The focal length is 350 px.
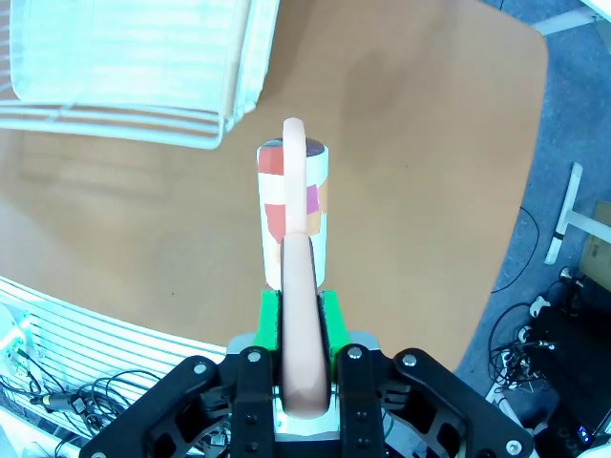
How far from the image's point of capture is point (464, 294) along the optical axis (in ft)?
1.575

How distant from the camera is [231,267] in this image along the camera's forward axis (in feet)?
1.557

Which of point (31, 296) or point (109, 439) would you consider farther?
point (31, 296)

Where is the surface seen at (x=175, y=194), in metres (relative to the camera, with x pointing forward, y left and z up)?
(0.448, 0.178, 0.058)

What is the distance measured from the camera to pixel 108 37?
0.386m

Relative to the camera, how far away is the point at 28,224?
462 millimetres

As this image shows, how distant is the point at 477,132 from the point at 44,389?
1085mm

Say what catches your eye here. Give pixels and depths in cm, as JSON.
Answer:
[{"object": "basket", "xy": [124, 56], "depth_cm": 39.5}, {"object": "lint roller", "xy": [293, 209], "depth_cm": 18.6}, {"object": "table", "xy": [411, 144], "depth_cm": 42.5}]

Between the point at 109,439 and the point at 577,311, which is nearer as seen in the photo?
the point at 109,439

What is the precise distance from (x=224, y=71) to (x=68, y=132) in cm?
26.4

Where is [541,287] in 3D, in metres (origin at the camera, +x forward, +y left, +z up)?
(1.346, -1.100, -0.236)

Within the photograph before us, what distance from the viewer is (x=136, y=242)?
467 mm

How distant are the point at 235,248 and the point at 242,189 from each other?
8.2 cm

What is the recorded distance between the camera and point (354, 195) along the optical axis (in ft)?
1.459

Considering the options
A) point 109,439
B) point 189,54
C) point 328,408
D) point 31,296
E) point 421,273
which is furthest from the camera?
point 31,296

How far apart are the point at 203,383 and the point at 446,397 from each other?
7.3 centimetres

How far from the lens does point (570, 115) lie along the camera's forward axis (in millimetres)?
1113

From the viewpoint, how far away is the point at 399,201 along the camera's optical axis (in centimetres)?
44.6
